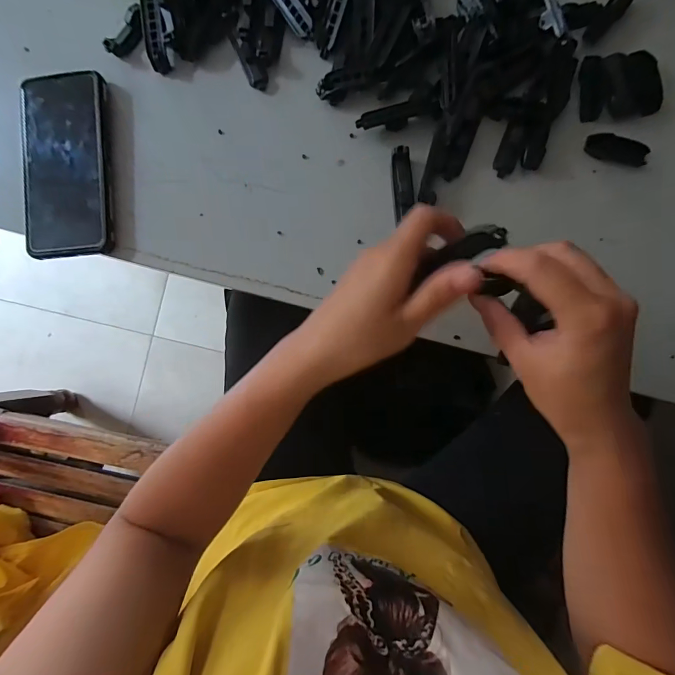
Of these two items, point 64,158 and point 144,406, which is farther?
point 144,406

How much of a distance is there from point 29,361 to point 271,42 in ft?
3.236

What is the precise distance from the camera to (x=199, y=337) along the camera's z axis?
99.2 cm

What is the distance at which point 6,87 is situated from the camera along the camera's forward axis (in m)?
0.394

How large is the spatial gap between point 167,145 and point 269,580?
0.381 m

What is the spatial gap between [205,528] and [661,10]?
580mm

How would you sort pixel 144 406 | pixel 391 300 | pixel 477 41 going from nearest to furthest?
pixel 391 300, pixel 477 41, pixel 144 406

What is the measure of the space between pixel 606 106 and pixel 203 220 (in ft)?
1.201

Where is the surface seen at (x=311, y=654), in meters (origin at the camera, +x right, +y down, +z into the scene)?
(-0.013, 0.160, 0.203)

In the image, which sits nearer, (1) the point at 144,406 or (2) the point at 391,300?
(2) the point at 391,300

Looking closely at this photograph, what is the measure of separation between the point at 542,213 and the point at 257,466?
31.9cm

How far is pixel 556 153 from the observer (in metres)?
0.349

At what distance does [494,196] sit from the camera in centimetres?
35.6

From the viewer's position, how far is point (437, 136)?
1.136 feet

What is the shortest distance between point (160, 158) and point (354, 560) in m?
0.383

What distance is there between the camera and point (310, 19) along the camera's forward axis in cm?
36.3

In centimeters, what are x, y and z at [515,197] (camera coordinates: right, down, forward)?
(15.7, -12.3, 35.5)

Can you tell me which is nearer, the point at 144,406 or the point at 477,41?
the point at 477,41

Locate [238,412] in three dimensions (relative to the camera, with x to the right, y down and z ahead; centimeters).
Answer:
(-6.2, 4.7, 25.2)

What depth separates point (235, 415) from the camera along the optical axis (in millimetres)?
253

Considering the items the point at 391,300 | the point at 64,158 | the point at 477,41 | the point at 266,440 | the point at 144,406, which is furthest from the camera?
the point at 144,406

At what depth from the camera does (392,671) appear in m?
0.212

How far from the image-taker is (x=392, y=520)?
1.288ft
